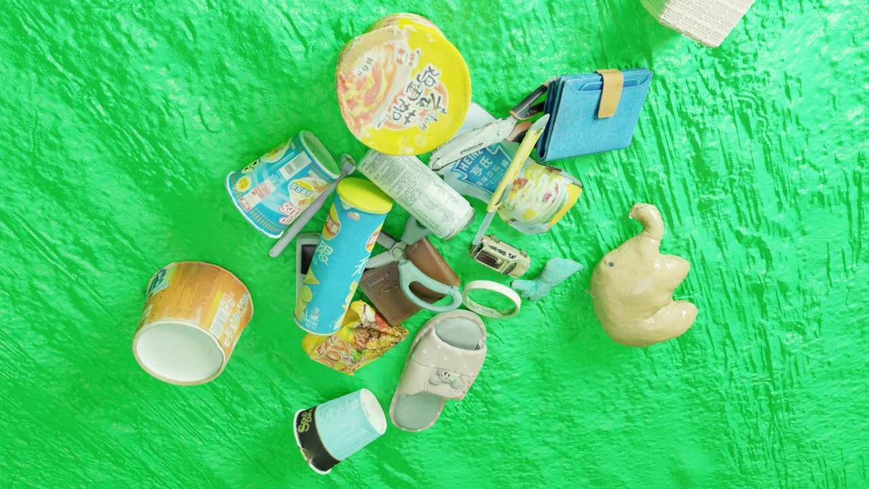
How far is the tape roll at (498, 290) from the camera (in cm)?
89.2
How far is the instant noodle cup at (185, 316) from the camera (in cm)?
85.9
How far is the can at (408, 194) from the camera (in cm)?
76.1
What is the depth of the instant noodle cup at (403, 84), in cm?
67.0
